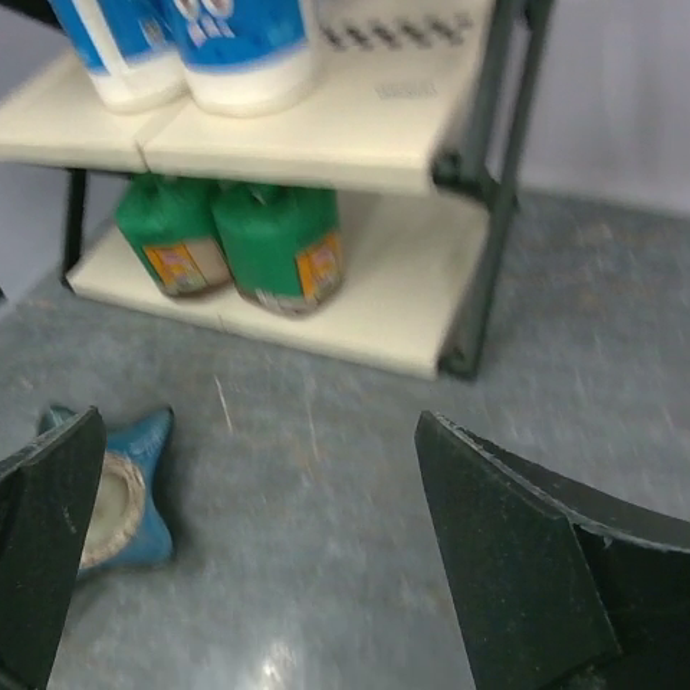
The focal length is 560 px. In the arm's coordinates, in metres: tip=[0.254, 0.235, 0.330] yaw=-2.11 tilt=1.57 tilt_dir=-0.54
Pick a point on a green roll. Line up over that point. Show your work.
Green roll: pixel (279, 230)
Spot straight below the gripper: (387, 664)
Offset right in the picture ~ -0.033 m
Offset up in the picture ~ 0.306 m
Picture right, in the arm's axes = (cos(yaw), sin(yaw)) = (cos(-2.11), sin(-2.11)) = (-0.513, -0.858)
Picture up, in the arm's axes = (-sin(yaw), cos(yaw)) = (0.858, -0.513)
Move = offset right * picture right + offset up * picture up = -0.033 * (-0.513, -0.858) + 0.306 * (0.858, -0.513) = (0.279, -0.129) m
New position = tip + move = (0.254, 0.235) + (0.279, -0.129) = (0.533, 0.106) m
Distance to move = sqrt(0.279**2 + (-0.129)**2) = 0.307 m
Lined up before moving (within 0.02 m)? 0.307 >= 0.02, so no
